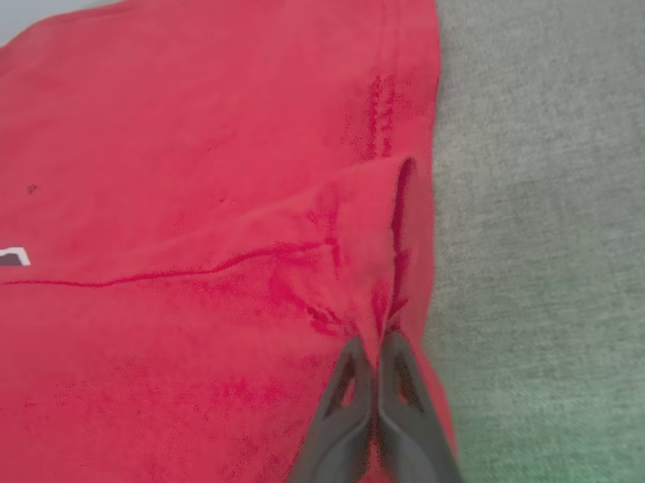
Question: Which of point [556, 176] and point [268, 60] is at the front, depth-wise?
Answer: Point [556, 176].

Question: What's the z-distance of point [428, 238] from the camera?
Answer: Roughly 12.0 cm.

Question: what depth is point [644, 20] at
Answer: Roughly 13.4 cm.

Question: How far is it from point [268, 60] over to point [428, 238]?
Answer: Roughly 10.3 cm.

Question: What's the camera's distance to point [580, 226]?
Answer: Roughly 11.0 cm.

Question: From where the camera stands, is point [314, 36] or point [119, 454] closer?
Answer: Point [119, 454].

